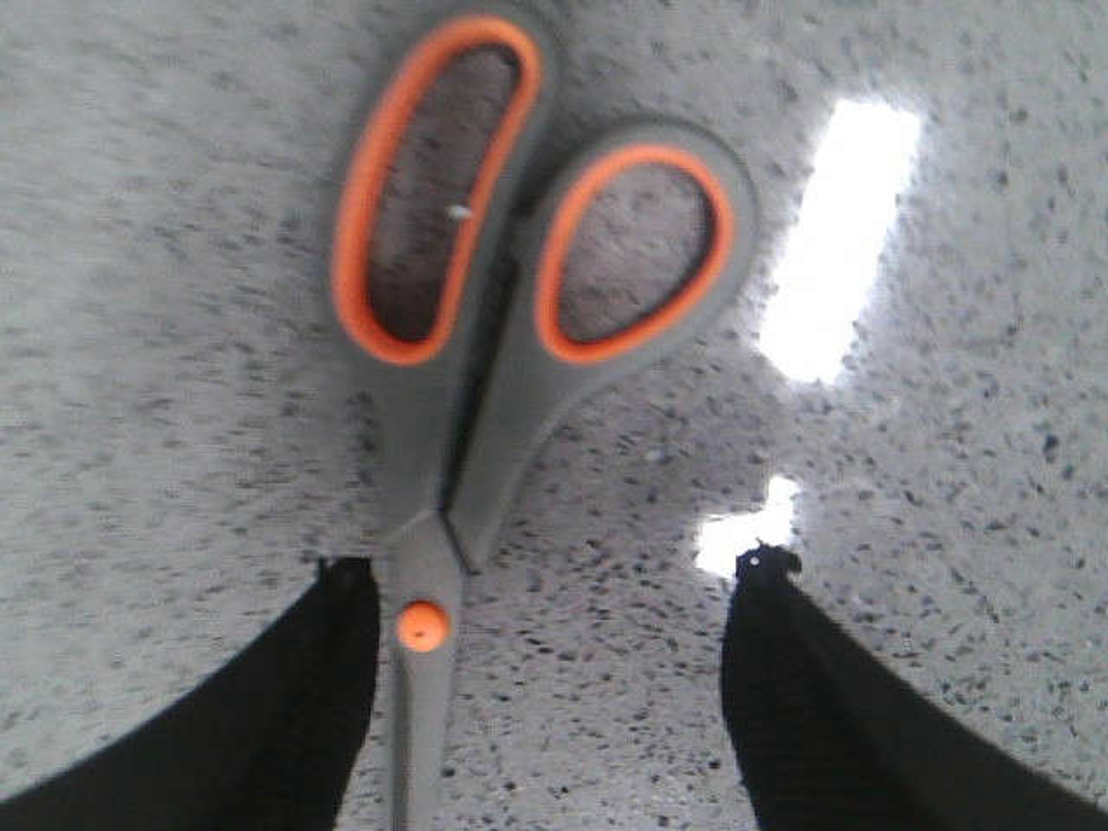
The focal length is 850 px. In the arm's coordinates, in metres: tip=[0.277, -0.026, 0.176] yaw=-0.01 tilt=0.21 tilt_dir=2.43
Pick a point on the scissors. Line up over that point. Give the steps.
Scissors: pixel (456, 450)
Spot straight below the gripper: (594, 478)
Gap right in the image ≈ -0.027 m
Gap up in the image ≈ 0.007 m
Image right, in the arm's axes = (cos(yaw), sin(yaw)) = (cos(-0.01), sin(-0.01)) = (1.000, -0.010)
Image up, in the arm's axes = (-sin(yaw), cos(yaw)) = (0.010, 1.000)
Move = gap right × image right + gap up × image up = -0.027 × (1.000, -0.010) + 0.007 × (0.010, 1.000) = (-0.027, 0.007) m
Target = tip + move = (0.277, -0.026) + (-0.027, 0.007) = (0.250, -0.019) m
Distance to move = √((-0.027)² + 0.007²) = 0.028 m
Already lined up (within 0.02 m)? 0.028 ≥ 0.02, so no
